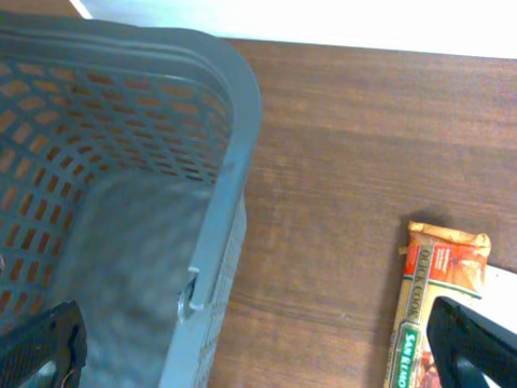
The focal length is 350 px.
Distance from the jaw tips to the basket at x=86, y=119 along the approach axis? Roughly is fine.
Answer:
approx. 0.30 meters
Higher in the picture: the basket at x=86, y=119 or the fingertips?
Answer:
the basket at x=86, y=119
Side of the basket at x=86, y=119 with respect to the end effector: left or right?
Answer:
left
